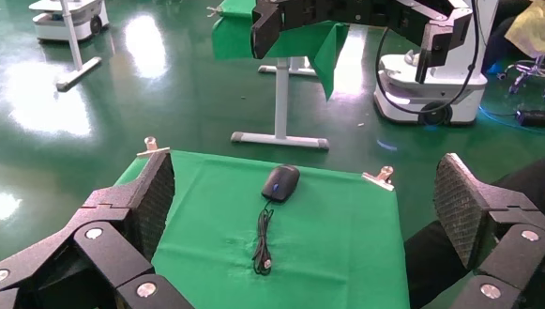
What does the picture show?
A robot's two black gripper fingers frame a green cloth-covered table with a black computer mouse on it, in a room with a shiny green floor and other robot equipment.
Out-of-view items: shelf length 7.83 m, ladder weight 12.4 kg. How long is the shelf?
The shelf is 7.83 m long.
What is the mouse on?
A green cloth
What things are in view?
There is a black mouse with a bundled cable, a green cloth, two metal clips, black gripper fingers, another robot arm, white wheeled bases and table legs.
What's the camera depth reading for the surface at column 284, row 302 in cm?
I'd estimate 65.5 centimetres.
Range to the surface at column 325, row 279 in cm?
I'd estimate 69.7 centimetres.
